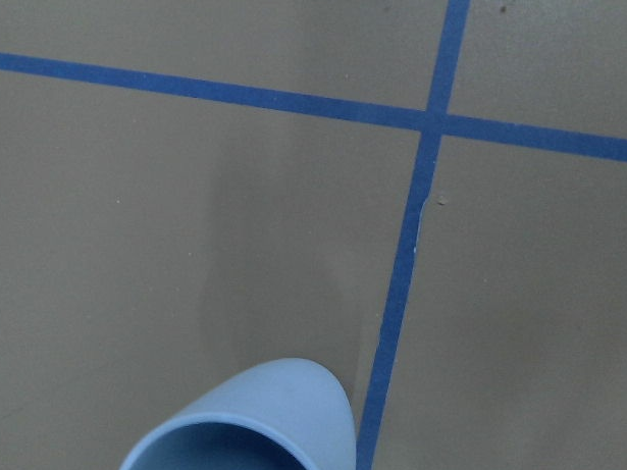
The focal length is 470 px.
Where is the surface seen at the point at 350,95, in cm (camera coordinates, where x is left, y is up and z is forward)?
(-1.8, 7.0, 23.6)

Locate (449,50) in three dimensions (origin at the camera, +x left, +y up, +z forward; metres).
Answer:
(-0.064, 0.088, 0.225)

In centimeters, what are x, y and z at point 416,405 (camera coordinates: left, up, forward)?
(-5.2, -8.6, 23.7)

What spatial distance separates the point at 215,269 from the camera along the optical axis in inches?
9.89

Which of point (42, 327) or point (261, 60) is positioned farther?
point (42, 327)

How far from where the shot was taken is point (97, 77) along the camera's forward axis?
0.259 m

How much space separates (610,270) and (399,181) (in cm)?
10.5

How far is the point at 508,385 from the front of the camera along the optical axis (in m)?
0.228

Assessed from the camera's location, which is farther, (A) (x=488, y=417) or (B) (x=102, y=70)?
(B) (x=102, y=70)

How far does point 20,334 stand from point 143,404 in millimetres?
86

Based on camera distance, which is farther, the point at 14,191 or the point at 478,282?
the point at 14,191

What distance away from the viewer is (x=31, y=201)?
27.1 centimetres

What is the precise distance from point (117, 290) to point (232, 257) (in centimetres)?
7.1

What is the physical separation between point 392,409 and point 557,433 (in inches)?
3.08

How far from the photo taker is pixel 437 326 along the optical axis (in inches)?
9.18

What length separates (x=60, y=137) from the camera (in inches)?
10.44

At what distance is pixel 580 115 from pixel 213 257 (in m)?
0.191

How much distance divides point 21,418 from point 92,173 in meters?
0.153

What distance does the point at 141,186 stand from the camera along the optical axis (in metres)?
0.257

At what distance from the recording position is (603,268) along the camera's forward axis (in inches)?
8.59

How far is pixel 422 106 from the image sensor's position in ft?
0.753
